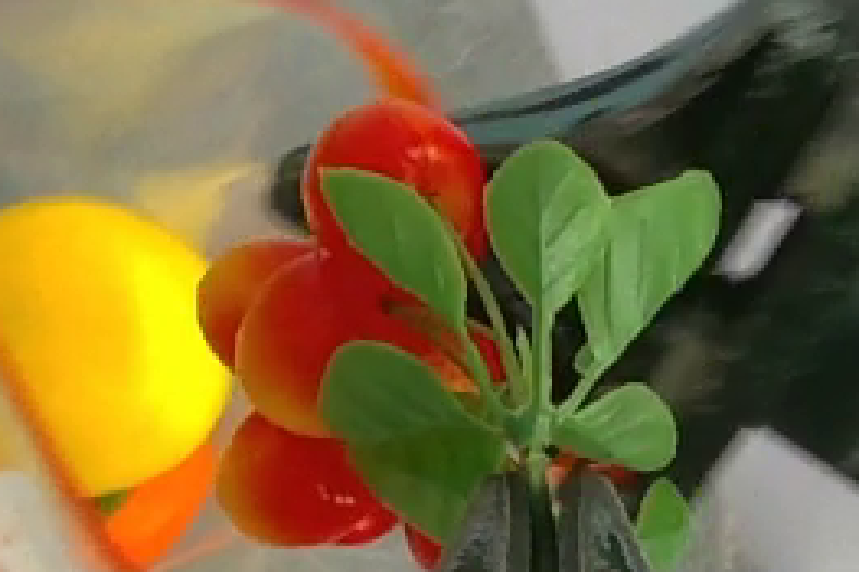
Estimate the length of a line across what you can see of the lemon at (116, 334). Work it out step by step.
True span ≈ 7.5 cm
Opposite edges: (44, 201), (183, 457)
Apparent span = √((183 - 44)² + (457 - 201)²) = 291 px
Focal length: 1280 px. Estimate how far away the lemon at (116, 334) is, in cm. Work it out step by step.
Distance = focal length · true span / apparent span = 1280 · 7.5 / 291 = 33.0 cm
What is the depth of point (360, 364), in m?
0.153
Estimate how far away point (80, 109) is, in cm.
48.8
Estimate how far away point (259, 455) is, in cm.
17.8
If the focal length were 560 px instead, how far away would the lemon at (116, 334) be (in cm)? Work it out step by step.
Distance = focal length · true span / apparent span = 560 · 7.5 / 291 = 14.4 cm
